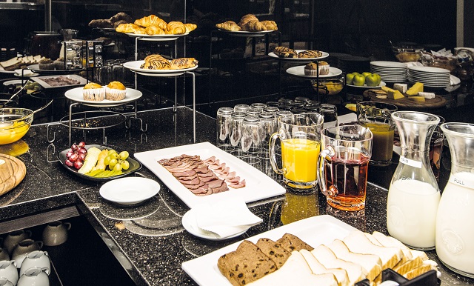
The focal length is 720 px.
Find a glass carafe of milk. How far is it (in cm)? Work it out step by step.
Position in the image: (413, 184)
Opposite edges: (413, 111), (413, 247)
Size in pixels = 247 - 111 = 136 px
True size ≈ 27.8 cm
Depth = focal length · true size / size in pixels = 720 · 27.8 / 136 = 147.2 cm
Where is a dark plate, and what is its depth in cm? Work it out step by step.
Position in the image: (126, 173)
Opposite edges: (59, 161), (141, 168)
Size in pixels = √((141 - 59)² + (168 - 161)²) = 82 px
True size ≈ 21.6 cm
Depth = focal length · true size / size in pixels = 720 · 21.6 / 82 = 189.7 cm
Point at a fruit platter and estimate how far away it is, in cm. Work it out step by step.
Position in the image: (98, 161)
Opposite edges: (58, 157), (141, 167)
Size in pixels = √((141 - 58)² + (167 - 157)²) = 84 px
True size ≈ 21.8 cm
Depth = focal length · true size / size in pixels = 720 · 21.8 / 84 = 186.9 cm
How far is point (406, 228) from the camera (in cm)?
146.6
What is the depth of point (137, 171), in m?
1.886
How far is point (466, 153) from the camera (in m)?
1.363
